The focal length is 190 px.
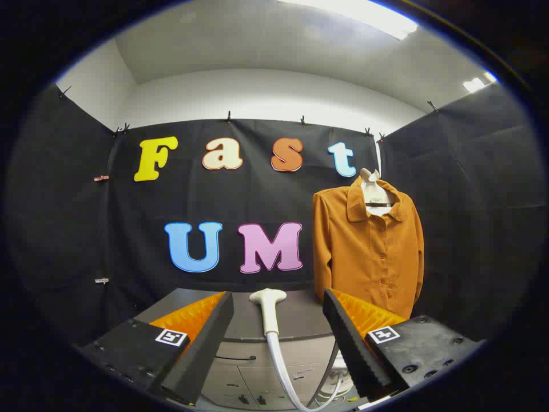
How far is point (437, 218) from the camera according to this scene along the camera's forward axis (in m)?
0.84

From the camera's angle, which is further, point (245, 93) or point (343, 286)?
point (245, 93)

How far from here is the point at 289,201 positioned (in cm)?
111.8

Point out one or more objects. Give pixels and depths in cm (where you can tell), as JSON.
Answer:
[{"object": "white hanger", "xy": [373, 185]}, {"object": "grey table", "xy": [302, 320], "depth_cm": 41.5}, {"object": "orange shirt", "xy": [368, 246], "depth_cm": 51.6}]

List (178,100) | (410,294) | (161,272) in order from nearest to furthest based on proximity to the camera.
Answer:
(410,294), (161,272), (178,100)

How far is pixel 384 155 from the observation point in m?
1.38

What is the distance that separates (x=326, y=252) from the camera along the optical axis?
516 mm

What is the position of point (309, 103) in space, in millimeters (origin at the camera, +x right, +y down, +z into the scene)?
(291, -1000, 1341)

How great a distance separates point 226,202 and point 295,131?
2.407 feet

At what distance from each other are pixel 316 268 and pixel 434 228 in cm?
94.2

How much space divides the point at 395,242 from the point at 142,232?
3.954ft

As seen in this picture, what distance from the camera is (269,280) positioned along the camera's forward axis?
1.00 meters

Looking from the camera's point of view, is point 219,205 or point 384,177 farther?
point 384,177

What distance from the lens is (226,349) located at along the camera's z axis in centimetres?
27.6

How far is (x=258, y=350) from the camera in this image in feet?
0.93

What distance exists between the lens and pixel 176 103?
3.573 ft

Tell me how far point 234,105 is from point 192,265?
126.8 cm

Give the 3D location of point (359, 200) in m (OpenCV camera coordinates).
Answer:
(0.270, -0.022, 0.550)
